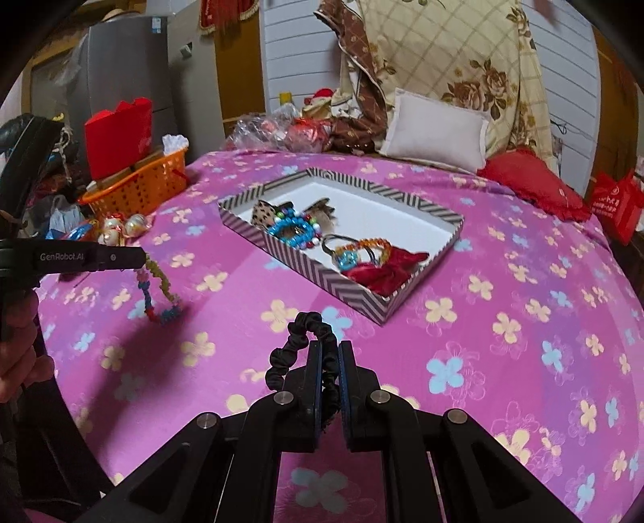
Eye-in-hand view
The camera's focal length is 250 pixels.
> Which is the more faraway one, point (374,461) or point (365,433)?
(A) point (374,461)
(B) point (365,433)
(A) point (374,461)
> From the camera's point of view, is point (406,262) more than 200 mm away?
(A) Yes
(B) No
(A) Yes
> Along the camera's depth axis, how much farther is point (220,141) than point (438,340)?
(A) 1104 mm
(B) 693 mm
(A) 1104 mm
